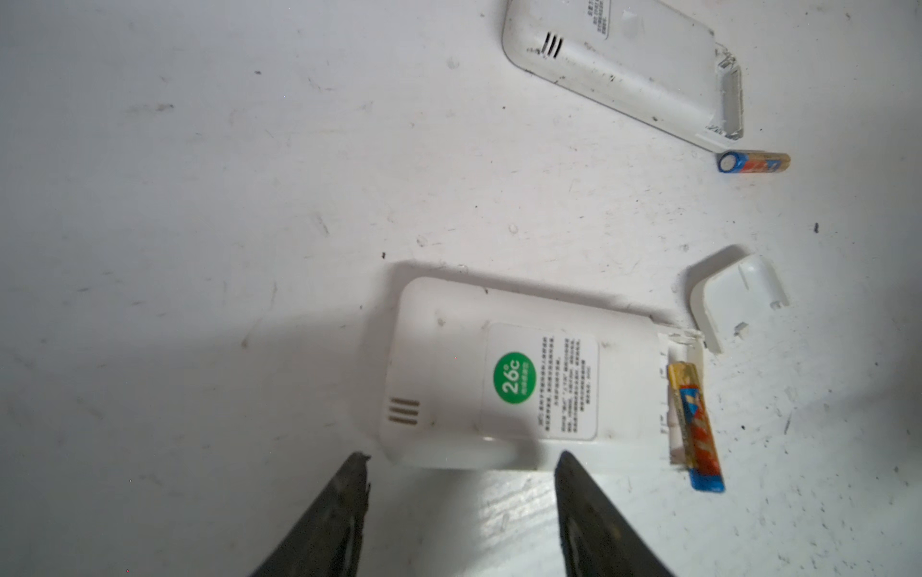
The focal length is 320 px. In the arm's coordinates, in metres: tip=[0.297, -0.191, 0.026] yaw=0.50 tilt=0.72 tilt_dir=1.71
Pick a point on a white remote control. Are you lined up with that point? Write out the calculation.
White remote control: at (524, 381)
Where the gripper would land if lowered vertically: (455, 467)
Gap right in the image ~ 0.023 m
Gap up in the image ~ 0.023 m
Image right, in the arm's axes = (cos(yaw), sin(yaw)) = (cos(0.50), sin(0.50)) = (0.878, 0.479)
Image up, in the arm's axes = (-sin(yaw), cos(yaw)) = (-0.479, 0.878)
Move = gap right * image right + gap up * image up = 0.023 * (0.878, 0.479) + 0.023 * (-0.479, 0.878) = (0.009, 0.031) m
Target = tip + move = (0.297, -0.191) + (0.009, 0.031) = (0.306, -0.160) m
Length of the move = sqrt(0.009**2 + 0.031**2) = 0.032 m
Lined up (within 0.02 m)? 0.032 >= 0.02, so no
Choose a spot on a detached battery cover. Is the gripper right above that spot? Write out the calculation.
Detached battery cover: at (738, 294)
Where the gripper would land if lowered vertically: (455, 467)
Gap right in the image ~ 0.145 m
Gap up in the image ~ 0.055 m
Image right, in the arm's axes = (cos(yaw), sin(yaw)) = (cos(0.50), sin(0.50)) = (0.878, 0.479)
Image up, in the arm's axes = (-sin(yaw), cos(yaw)) = (-0.479, 0.878)
Move = gap right * image right + gap up * image up = 0.145 * (0.878, 0.479) + 0.055 * (-0.479, 0.878) = (0.101, 0.118) m
Target = tip + move = (0.297, -0.191) + (0.101, 0.118) = (0.398, -0.073) m
Length of the move = sqrt(0.101**2 + 0.118**2) = 0.155 m
Lined up (within 0.02 m)? 0.155 >= 0.02, so no
